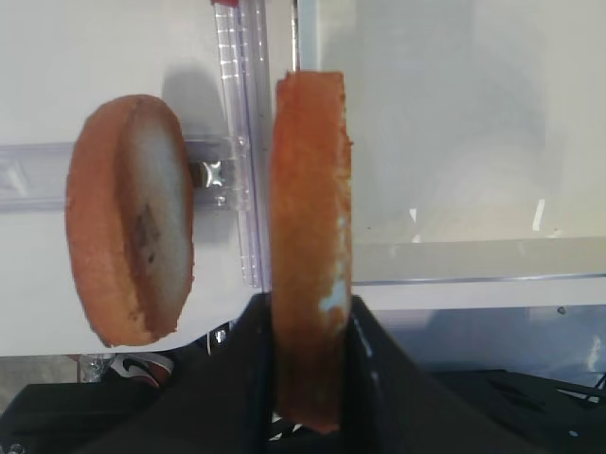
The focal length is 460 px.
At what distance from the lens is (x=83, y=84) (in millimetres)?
216

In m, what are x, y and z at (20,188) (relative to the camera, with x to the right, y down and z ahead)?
(-0.143, -0.009, 0.235)

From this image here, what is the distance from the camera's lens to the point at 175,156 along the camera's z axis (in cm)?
19.5

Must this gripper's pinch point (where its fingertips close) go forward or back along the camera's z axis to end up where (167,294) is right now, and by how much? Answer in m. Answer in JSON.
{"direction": "forward", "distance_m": 0.053}

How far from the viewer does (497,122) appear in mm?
223

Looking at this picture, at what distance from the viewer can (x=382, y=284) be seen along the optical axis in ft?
0.769

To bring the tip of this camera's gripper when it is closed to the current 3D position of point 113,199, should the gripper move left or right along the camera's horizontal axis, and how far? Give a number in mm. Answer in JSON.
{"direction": "left", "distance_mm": 58}

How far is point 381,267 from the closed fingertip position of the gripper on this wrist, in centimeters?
12.5

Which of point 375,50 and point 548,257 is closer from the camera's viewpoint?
point 375,50

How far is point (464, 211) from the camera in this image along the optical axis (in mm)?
244

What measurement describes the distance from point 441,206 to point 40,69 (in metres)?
0.204

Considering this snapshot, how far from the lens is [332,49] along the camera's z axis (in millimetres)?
211

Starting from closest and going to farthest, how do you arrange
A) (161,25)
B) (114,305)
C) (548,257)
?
(114,305) → (161,25) → (548,257)

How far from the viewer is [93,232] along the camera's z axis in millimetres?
139

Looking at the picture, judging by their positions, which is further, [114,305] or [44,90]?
[44,90]

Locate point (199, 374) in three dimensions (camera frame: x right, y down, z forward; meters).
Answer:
(-0.018, 0.029, 0.080)

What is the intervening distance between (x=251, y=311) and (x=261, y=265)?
0.503 feet

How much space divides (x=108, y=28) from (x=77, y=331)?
0.171m

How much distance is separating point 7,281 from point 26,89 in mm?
110

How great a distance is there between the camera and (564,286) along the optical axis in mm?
265

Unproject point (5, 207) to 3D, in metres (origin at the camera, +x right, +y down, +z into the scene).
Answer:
(-0.153, 0.001, 0.239)

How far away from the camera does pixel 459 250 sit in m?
0.247

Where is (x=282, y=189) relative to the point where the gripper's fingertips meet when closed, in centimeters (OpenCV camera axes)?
(-0.5, -3.1, -3.0)

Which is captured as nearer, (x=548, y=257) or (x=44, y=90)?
(x=44, y=90)

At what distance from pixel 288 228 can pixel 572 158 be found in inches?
7.73

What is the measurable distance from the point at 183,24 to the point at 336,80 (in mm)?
129

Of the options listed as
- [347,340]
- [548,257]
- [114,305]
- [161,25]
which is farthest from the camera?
[548,257]
